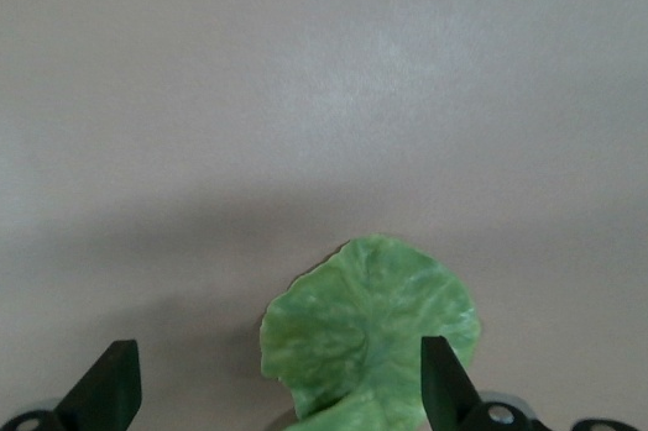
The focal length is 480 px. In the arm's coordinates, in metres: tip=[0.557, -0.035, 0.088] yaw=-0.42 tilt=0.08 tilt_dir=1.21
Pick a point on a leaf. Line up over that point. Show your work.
Leaf: at (366, 350)
Spot straight below the gripper: (292, 276)
Error right in the picture ≈ 0.039 m
Error up in the picture ≈ -0.041 m
Picture right, in the arm's axes = (cos(yaw), sin(yaw)) = (cos(-0.42), sin(-0.42)) = (0.913, -0.408)
Picture up, in the arm's axes = (-sin(yaw), cos(yaw)) = (0.408, 0.913)
Move = error right × picture right + error up × picture up = 0.039 × (0.913, -0.408) + (-0.041) × (0.408, 0.913) = (0.019, -0.053) m
Target = tip + move = (0.557, -0.035) + (0.019, -0.053) = (0.576, -0.088) m
Length of the move = √(0.019² + (-0.053)²) = 0.056 m
Already lined up (within 0.02 m)? 0.056 ≥ 0.02, so no
